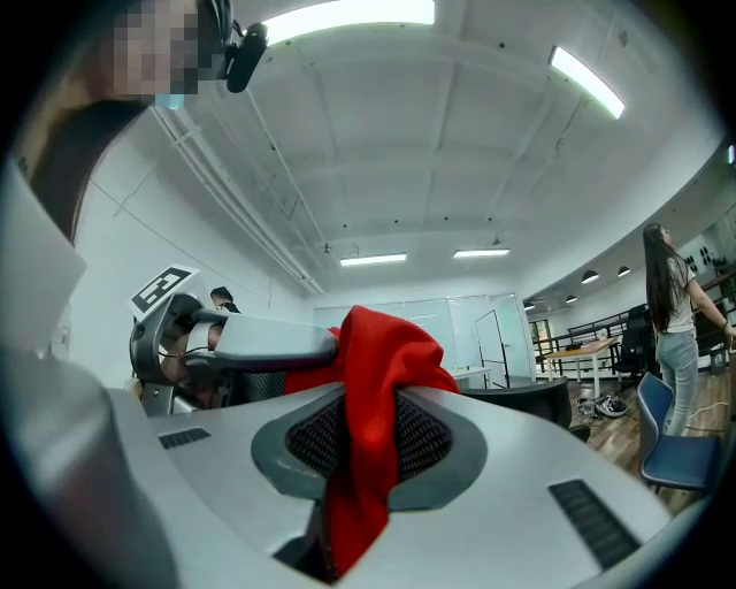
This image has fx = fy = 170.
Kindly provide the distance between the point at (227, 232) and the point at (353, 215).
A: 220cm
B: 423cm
A
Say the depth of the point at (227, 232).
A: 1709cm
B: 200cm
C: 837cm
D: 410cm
B
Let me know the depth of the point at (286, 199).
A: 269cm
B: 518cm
A
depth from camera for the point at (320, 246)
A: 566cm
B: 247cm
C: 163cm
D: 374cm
D
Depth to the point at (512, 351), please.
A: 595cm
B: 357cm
B
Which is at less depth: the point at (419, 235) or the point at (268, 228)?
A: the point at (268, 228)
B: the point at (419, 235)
A
